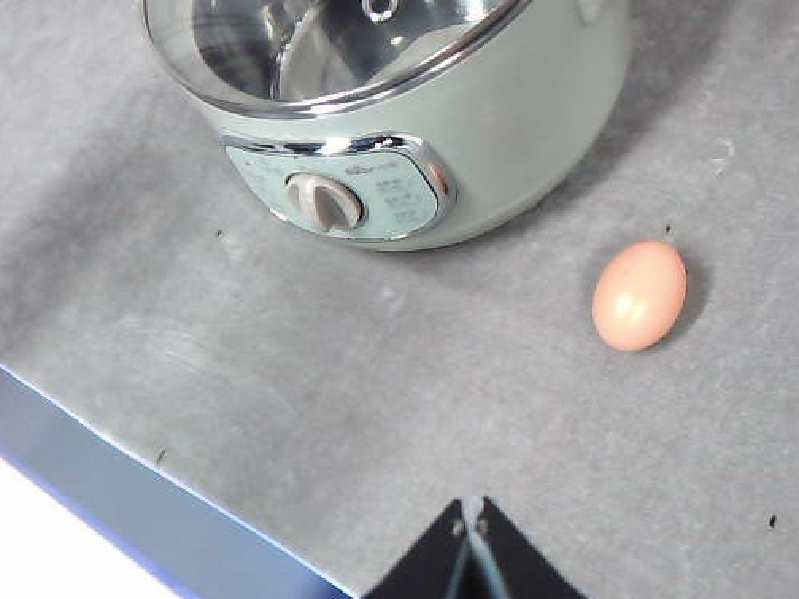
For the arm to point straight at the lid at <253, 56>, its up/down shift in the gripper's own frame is 0.097 m up.
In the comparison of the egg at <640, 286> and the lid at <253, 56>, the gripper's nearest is the egg.
